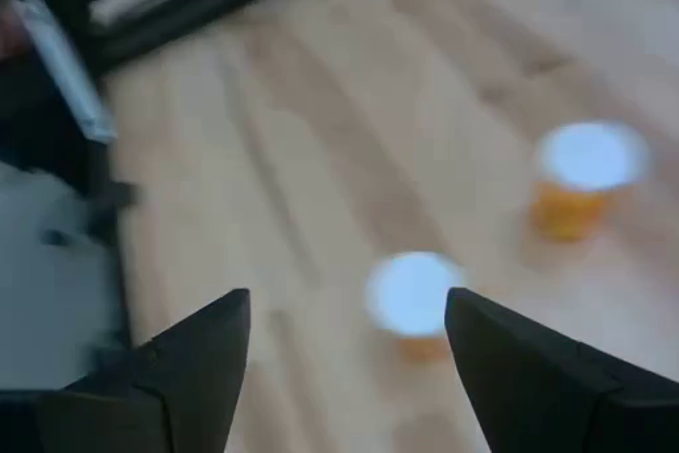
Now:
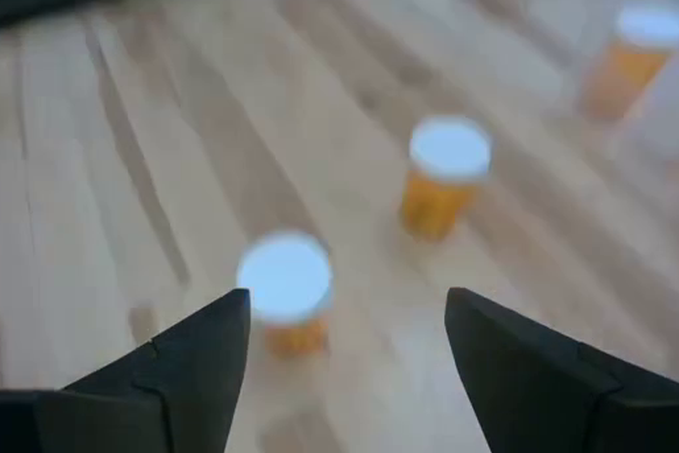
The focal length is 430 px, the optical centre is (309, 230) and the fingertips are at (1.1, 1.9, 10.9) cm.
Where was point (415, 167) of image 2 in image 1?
[547, 176]
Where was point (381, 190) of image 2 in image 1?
[507, 194]
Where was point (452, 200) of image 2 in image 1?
[592, 206]
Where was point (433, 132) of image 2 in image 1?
[564, 140]
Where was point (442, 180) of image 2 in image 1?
[577, 190]
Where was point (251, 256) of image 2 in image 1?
[380, 268]
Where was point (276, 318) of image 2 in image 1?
[408, 331]
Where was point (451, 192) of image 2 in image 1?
[589, 199]
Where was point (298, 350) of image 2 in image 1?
[429, 358]
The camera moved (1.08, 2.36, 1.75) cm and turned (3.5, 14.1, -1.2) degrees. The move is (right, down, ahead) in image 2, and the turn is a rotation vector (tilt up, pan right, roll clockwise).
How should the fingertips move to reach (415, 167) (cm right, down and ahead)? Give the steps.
In image 1: (547, 176)
Lens distortion: small
Corrected for the turn = (547, 176) rotated by (-3.5, -14.1, 1.2) degrees = (423, 210)
Disparity in y = 210 - 167 = 43 px
Pixels from centre = 210 - 230 = -20 px
Depth = (focal length * move down - pixels from centre * move ahead) / disparity = (430 * 2.36 - (-20) * 1.75) / 43 = (1014.8 - (-35)) / 43 = 1049.8 / 43 = 24.4 cm
Right of the camera = (x - centre x) * depth / focal length = (415 - 309) * 24.4 / 430 = 6.0 cm
Down from the camera = (y - centre y) * depth / focal length = (167 - 230) * 24.4 / 430 = -3.6 cm
From the fingertips = (right, down, depth) - fingertips = (6.0, -3.6, 24.4) - (1.1, 1.9, 10.9) = (4.9, -5.5, 13.5) cm
Between the fingers? no
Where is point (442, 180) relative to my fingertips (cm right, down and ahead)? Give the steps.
In image 1: (577, 190)
Lens distortion: small
Corrected for the turn = (577, 190) rotated by (-3.5, -14.1, 1.2) degrees = (447, 223)
Disparity in y = 223 - 180 = 43 px
Pixels from centre = 223 - 230 = -7 px
Depth = (focal length * move down - pixels from centre * move ahead) / disparity = (430 * 2.36 - (-7) * 1.75) / 43 = (1014.8 - (-12.25)) / 43 = 1027.05 / 43 = 23.9 cm
Right of the camera = (x - centre x) * depth / focal length = (442 - 309) * 23.9 / 430 = 7.4 cm
Down from the camera = (y - centre y) * depth / focal length = (180 - 230) * 23.9 / 430 = -2.8 cm
From the fingertips = (right, down, depth) - fingertips = (7.4, -2.8, 23.9) - (1.1, 1.9, 10.9) = (6.3, -4.7, 13.0) cm
Between the fingers? no
